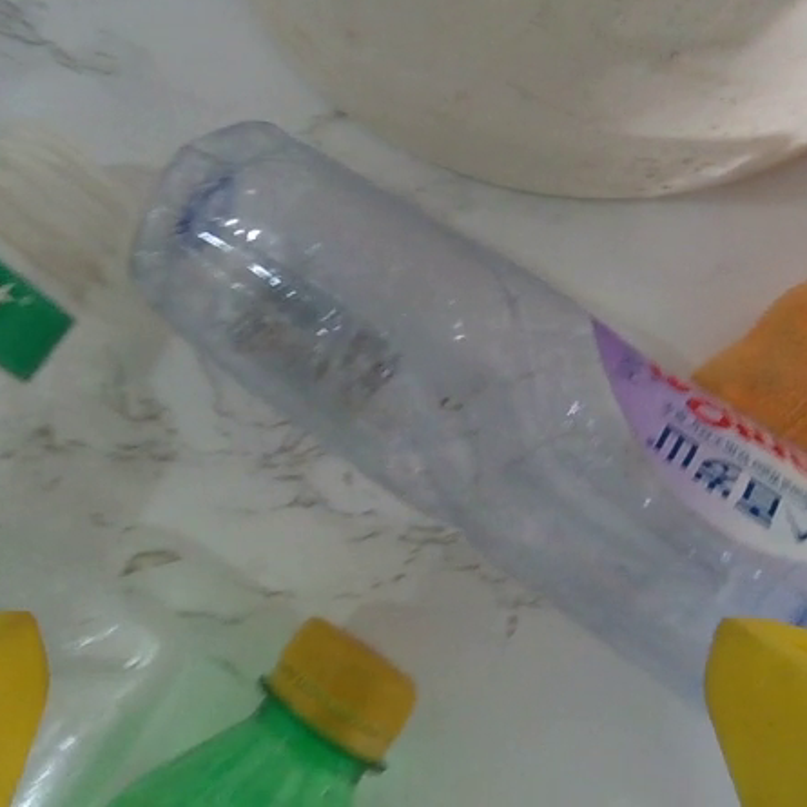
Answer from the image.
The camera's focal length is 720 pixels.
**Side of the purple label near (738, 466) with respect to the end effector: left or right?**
Right, as far as I can tell.

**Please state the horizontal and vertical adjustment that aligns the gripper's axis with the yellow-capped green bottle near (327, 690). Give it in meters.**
Aligning the claw with the yellow-capped green bottle near (327, 690) in the gripper frame takes 0.010 m left and 0.046 m down.

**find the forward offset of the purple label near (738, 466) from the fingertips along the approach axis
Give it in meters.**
Something like 0.036 m.

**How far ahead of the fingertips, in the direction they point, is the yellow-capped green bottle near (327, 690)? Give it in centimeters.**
The yellow-capped green bottle near (327, 690) is 3.5 cm ahead.

